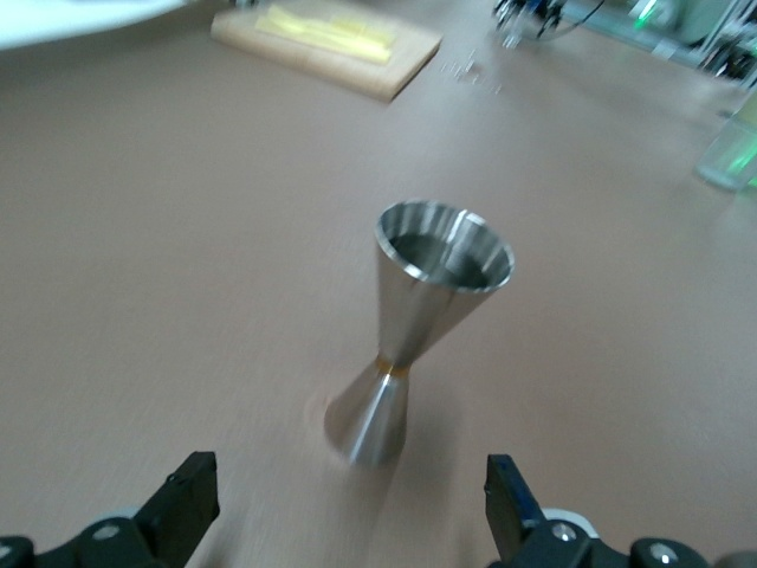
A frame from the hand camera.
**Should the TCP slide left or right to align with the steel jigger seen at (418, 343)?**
right

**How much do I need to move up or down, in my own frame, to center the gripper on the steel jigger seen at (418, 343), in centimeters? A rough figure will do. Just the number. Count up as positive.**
4

